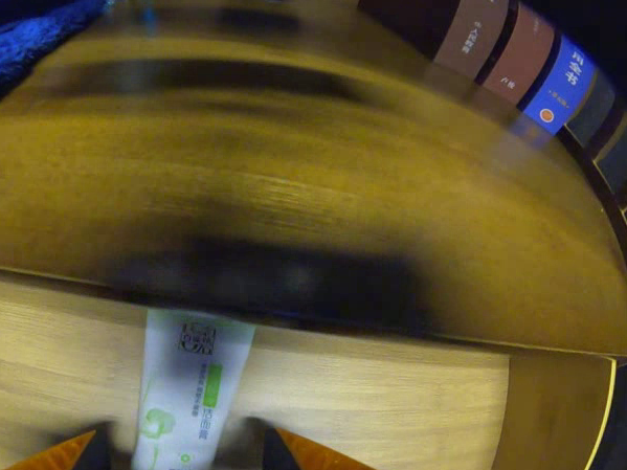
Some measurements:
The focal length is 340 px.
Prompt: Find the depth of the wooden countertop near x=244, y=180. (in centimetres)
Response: ~7.6 centimetres.

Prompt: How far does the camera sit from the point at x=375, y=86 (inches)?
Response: ~4.7 inches.

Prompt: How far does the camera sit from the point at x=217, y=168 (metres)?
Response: ~0.075 metres.

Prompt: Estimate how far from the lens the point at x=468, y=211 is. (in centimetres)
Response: ~9.9 centimetres.

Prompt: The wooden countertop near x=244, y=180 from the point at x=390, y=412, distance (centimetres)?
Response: ~16.2 centimetres.

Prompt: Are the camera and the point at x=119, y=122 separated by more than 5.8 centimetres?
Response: Yep.

